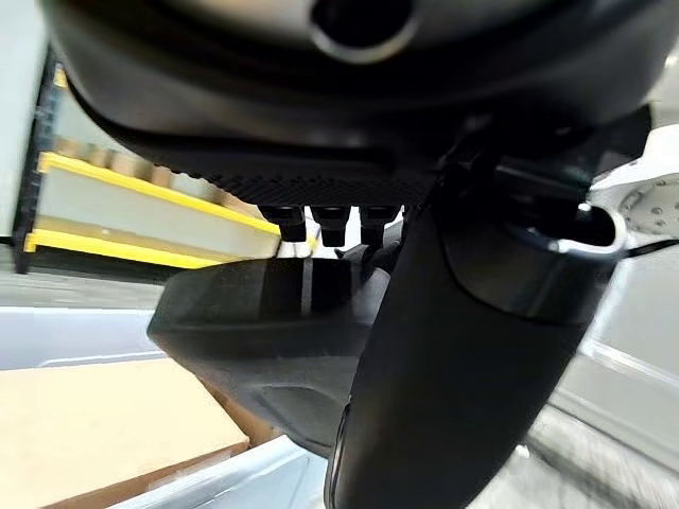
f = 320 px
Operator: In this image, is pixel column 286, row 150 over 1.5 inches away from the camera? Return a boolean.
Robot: True
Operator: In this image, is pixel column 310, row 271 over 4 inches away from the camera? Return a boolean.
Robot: True
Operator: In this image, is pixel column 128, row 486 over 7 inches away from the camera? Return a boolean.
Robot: True
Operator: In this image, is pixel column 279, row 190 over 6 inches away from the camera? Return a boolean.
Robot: False
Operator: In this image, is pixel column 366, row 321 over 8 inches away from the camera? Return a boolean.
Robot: False
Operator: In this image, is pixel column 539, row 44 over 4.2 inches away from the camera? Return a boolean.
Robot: False
